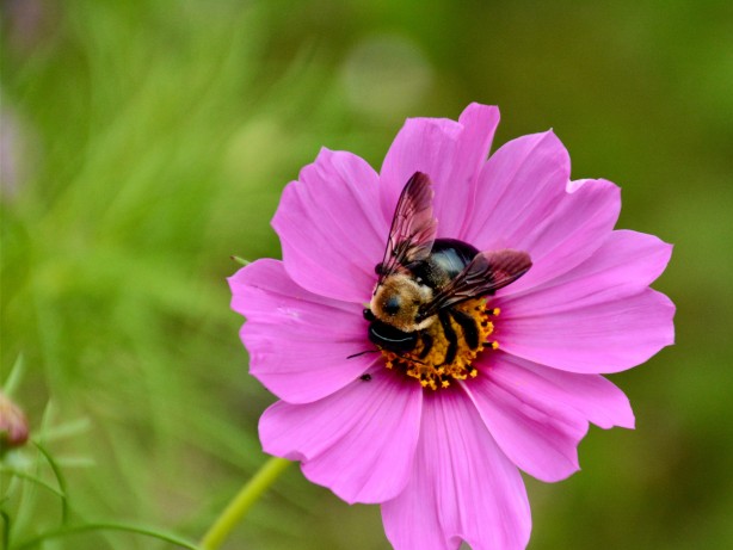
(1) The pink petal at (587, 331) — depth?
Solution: 243 mm, roughly.
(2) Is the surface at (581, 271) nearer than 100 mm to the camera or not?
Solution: No
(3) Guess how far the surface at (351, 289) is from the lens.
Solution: Approximately 241 mm.
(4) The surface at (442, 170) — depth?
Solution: The camera is 236 mm from the surface at (442, 170).
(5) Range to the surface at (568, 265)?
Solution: Its depth is about 243 mm.
